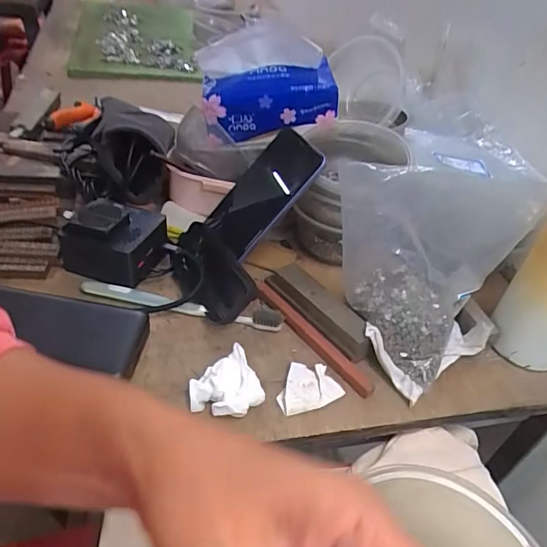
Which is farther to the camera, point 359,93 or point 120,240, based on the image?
point 359,93

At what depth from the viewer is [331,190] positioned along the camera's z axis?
17.89 inches

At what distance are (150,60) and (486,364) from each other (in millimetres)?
792

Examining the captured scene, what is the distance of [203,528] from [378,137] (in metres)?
0.47

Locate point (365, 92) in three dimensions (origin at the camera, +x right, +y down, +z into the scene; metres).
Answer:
(0.117, -0.229, 0.609)

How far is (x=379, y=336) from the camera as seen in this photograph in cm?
40.8

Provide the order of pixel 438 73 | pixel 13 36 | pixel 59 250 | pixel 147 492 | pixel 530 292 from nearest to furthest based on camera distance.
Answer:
pixel 147 492 → pixel 530 292 → pixel 59 250 → pixel 438 73 → pixel 13 36

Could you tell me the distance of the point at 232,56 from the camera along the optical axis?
46.7cm

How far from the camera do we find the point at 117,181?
525 mm

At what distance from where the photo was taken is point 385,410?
386mm

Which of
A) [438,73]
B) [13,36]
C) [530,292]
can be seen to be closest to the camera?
[530,292]

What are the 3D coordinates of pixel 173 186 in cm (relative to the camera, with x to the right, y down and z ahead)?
(-10.9, -9.6, 52.6)

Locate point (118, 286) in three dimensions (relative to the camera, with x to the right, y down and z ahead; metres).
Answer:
(-0.142, 0.012, 0.438)

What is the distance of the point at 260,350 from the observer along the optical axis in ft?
1.38

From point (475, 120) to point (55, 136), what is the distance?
1.715 feet

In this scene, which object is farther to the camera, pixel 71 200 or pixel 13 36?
pixel 13 36

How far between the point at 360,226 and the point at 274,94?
0.17m

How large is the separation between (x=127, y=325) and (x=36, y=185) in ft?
0.74

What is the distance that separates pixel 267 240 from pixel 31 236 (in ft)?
0.80

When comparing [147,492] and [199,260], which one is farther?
[199,260]

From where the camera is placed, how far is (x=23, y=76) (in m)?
0.77

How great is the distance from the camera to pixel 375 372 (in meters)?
0.41

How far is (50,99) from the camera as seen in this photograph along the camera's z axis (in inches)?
26.23
